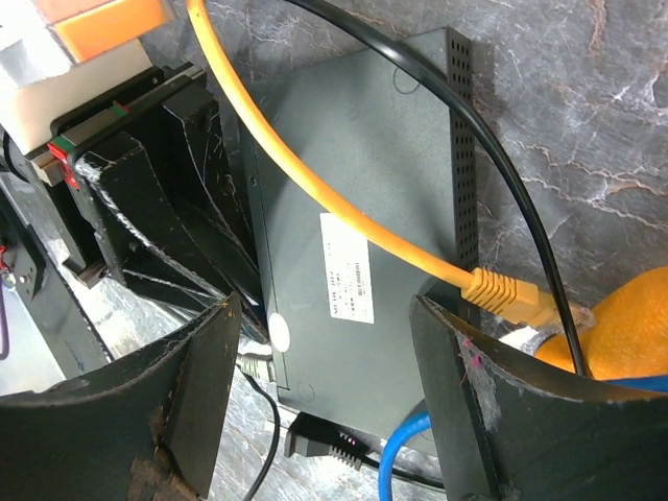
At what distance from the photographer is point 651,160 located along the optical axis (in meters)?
0.123

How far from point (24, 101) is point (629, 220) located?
0.199 meters

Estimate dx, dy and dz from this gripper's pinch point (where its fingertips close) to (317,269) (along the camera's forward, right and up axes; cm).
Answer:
(2.8, -0.4, 1.3)

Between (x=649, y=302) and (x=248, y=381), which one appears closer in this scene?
(x=649, y=302)

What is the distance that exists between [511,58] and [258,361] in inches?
7.71

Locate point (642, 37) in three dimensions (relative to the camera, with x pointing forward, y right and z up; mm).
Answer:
(118, 90, 62)

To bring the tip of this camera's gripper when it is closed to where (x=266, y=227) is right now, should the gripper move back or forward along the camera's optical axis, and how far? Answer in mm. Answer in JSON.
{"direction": "forward", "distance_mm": 40}

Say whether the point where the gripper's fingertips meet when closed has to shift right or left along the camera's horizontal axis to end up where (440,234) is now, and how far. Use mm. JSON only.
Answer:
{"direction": "right", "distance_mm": 39}

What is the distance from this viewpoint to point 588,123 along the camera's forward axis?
130mm

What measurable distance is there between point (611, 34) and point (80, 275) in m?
0.233

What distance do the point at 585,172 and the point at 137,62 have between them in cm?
16.8

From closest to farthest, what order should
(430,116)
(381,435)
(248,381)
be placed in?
1. (430,116)
2. (381,435)
3. (248,381)

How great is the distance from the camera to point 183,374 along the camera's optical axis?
0.092 metres

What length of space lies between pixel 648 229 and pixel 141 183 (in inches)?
6.85

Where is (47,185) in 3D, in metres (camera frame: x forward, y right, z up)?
(0.153, -0.108, 0.025)

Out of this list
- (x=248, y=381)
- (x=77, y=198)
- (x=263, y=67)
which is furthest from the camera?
(x=248, y=381)

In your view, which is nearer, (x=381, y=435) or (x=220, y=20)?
(x=381, y=435)

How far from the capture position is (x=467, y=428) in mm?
94

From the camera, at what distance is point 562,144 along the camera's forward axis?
136mm

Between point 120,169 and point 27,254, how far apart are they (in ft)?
1.289

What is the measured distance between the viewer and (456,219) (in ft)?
0.444

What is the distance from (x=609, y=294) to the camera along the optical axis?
137mm

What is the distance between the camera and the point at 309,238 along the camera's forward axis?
175 mm

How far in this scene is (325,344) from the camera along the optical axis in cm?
18.4

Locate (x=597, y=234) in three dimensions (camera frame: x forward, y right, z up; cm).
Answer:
(13.5, 8.9, 0.6)

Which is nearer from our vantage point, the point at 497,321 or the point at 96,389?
the point at 96,389

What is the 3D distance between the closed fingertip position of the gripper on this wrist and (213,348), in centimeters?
4.6
